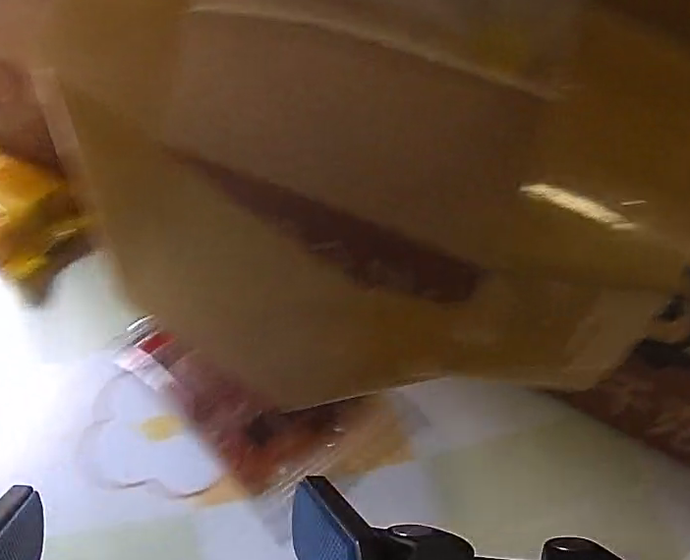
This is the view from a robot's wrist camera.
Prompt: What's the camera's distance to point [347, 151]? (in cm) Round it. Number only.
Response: 17

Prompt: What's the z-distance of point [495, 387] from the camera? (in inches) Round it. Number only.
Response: 8

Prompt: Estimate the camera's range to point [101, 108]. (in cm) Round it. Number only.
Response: 13

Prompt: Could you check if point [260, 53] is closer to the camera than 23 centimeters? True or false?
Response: true

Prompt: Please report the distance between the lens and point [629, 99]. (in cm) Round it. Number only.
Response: 11

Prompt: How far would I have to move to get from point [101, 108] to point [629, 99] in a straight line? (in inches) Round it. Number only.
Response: 4

